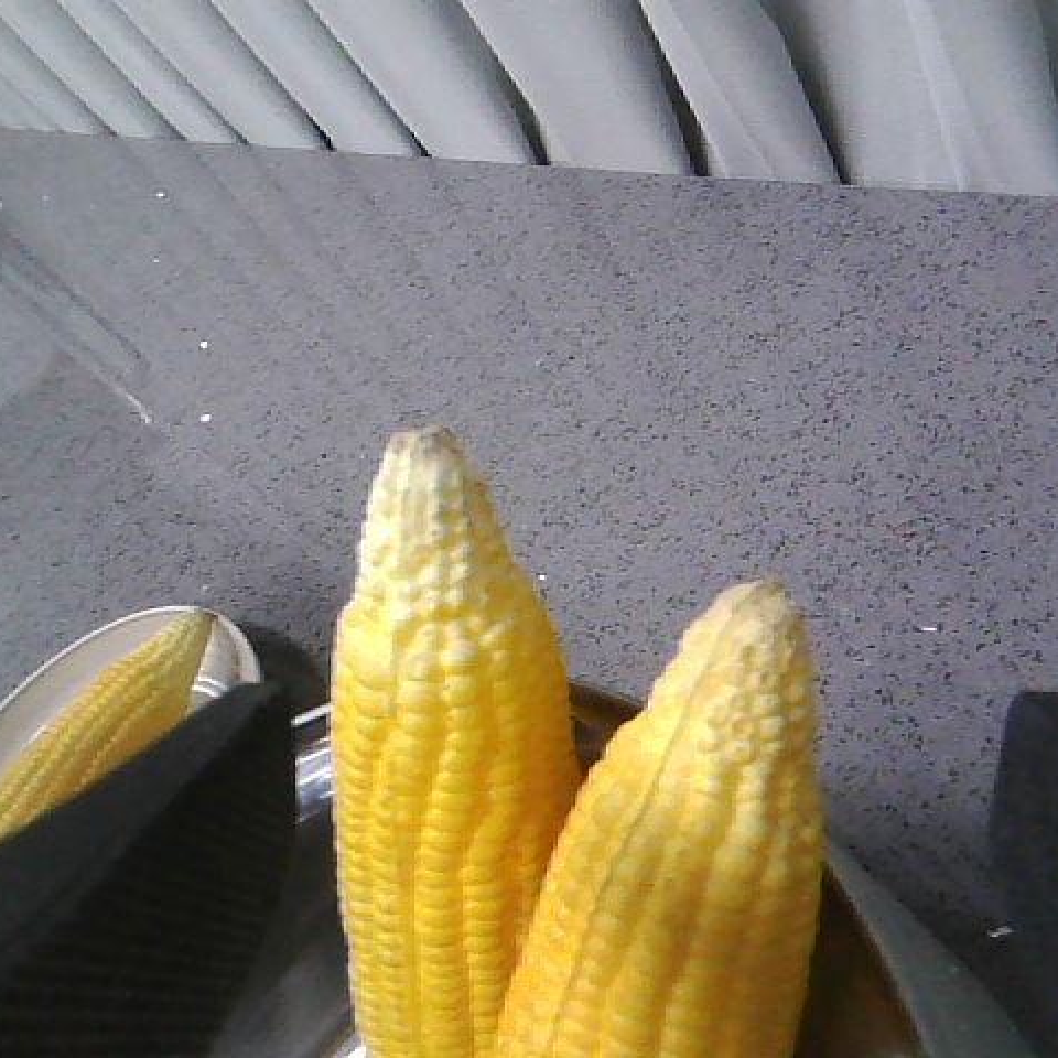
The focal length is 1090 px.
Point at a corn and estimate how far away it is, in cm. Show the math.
Position in the image: (666, 948)
Edge pixels: (573, 810), (821, 851)
Size in the image = sqrt((821 - 573)^2 + (851 - 810)^2) = 251 px
True size: about 3.8 cm
Distance = focal length * true size / size in the image = 1090 * 3.8 / 251 = 16.5 cm
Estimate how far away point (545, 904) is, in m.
0.175
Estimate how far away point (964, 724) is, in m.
0.336
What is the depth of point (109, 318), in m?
0.816
